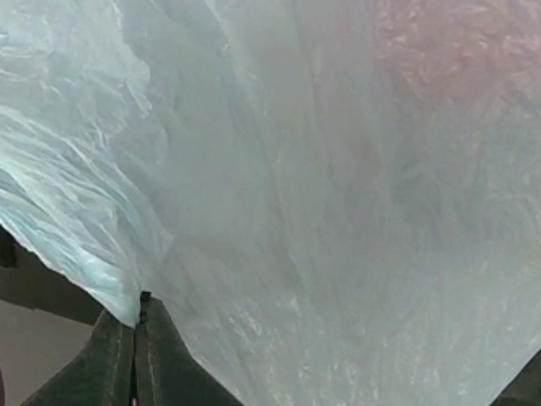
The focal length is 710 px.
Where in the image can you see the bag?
[365,116]

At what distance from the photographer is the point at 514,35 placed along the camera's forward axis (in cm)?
21.8

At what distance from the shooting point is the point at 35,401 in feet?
0.286

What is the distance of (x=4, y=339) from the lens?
616mm

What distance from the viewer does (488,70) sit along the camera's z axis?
0.215 meters

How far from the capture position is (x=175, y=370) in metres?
0.101

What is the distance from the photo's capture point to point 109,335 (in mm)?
117

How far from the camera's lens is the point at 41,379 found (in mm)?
625
